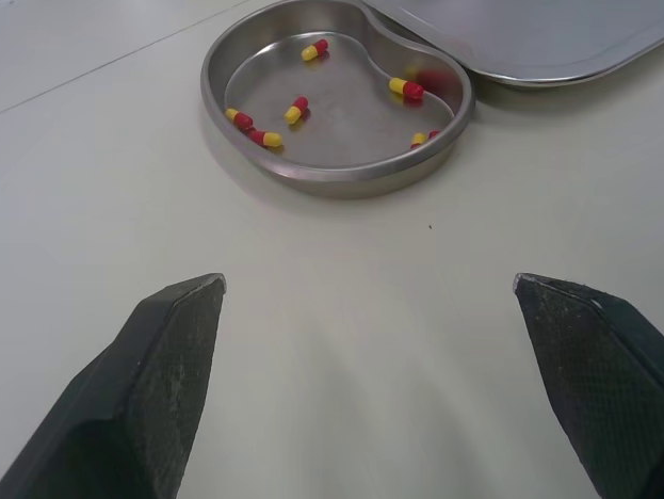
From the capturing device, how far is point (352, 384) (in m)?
0.149

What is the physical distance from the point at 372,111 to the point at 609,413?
0.197 meters

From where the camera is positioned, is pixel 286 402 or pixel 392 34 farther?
pixel 392 34

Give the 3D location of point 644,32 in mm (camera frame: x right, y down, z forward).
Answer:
(146, -101, 193)

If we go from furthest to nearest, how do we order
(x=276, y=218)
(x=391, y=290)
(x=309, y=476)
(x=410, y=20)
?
(x=410, y=20), (x=276, y=218), (x=391, y=290), (x=309, y=476)

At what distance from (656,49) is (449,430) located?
0.742 feet

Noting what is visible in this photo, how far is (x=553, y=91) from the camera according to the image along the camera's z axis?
0.213 meters

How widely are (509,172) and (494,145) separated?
0.059 feet

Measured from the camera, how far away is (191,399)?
0.079m

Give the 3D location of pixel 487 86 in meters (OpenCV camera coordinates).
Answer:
(0.083, -0.087, 0.222)

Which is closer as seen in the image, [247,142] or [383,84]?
[247,142]

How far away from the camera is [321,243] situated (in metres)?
0.184

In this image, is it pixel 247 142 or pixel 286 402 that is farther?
pixel 247 142

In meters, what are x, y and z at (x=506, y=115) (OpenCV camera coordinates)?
(0.088, -0.067, 0.209)

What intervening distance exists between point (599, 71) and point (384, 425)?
0.176 meters

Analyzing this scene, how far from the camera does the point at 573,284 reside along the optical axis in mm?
87

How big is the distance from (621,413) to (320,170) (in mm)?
143

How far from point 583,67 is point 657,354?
169 millimetres

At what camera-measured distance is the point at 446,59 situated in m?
0.209

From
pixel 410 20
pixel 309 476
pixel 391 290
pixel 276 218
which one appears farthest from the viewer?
pixel 410 20

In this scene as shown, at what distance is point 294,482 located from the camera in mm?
133

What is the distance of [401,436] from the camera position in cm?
13.6

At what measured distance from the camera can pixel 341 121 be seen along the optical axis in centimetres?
23.4
